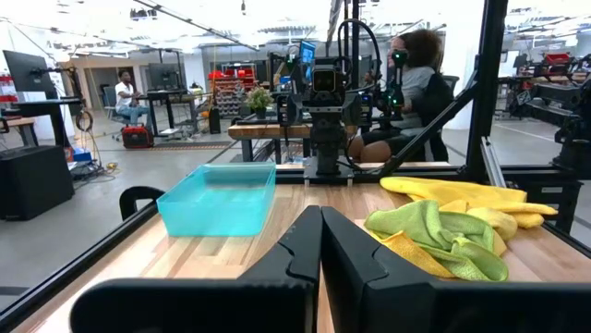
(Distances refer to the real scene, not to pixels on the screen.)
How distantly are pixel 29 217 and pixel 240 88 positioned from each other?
3057 mm

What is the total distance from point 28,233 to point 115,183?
117.9cm

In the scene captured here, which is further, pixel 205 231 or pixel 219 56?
pixel 219 56

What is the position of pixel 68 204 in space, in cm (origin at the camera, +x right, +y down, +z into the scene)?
(-239.1, 36.8, 309.0)

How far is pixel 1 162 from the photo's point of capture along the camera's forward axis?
262.4 cm

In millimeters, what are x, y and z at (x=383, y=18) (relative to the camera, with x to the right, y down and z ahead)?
(1275, -2230, 4403)

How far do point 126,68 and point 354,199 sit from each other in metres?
5.35

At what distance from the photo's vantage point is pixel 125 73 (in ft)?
15.61

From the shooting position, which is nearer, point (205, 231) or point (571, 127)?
point (205, 231)

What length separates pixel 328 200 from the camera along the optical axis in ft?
2.18

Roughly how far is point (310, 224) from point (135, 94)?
554.4 cm

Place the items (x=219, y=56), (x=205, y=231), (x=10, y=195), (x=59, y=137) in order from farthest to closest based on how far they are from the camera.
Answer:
(x=219, y=56) → (x=59, y=137) → (x=10, y=195) → (x=205, y=231)

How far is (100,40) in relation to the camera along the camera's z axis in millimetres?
4667

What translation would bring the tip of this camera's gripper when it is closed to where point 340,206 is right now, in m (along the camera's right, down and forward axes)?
(0.079, 0.059, 0.520)

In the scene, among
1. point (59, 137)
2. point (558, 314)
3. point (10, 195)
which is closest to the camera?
point (558, 314)

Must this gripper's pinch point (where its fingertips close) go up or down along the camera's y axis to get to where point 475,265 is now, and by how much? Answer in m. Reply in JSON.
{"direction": "down", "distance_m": 0.098}

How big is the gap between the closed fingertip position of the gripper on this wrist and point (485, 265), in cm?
34.3

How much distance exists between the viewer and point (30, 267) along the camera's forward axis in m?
2.04

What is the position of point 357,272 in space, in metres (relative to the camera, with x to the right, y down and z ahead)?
(0.013, 0.022, 0.063)

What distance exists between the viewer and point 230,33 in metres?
4.66

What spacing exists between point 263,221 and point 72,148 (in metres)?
4.31

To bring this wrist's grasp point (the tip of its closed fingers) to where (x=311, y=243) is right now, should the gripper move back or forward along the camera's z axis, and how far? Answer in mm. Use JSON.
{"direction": "back", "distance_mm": 34}

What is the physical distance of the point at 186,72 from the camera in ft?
16.18

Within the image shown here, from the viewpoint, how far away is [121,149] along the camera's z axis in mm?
5122

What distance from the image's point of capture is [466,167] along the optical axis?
73.4 centimetres

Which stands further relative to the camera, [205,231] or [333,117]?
[333,117]

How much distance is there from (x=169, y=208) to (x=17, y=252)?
2.64 meters
